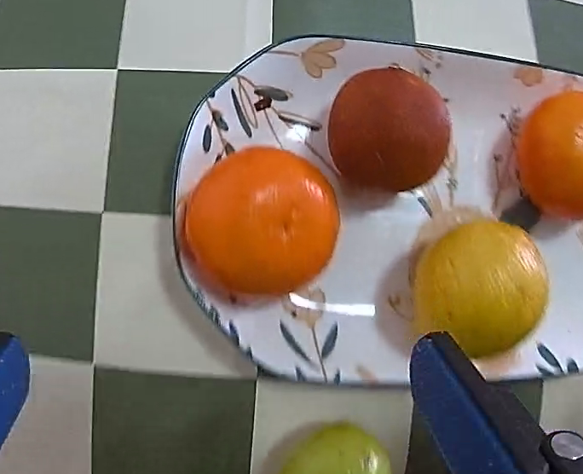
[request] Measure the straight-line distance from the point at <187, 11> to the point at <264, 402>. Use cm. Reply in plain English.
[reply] Roughly 20.7 cm in a straight line.
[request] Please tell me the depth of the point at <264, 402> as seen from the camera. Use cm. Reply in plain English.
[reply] Somewhere near 24.7 cm.
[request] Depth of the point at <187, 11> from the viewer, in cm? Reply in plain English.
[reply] I'd say 25.8 cm.
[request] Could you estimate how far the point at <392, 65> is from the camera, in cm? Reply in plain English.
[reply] Estimated at 24.3 cm.
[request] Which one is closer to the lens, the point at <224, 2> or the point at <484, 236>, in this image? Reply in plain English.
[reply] The point at <484, 236>, I think.
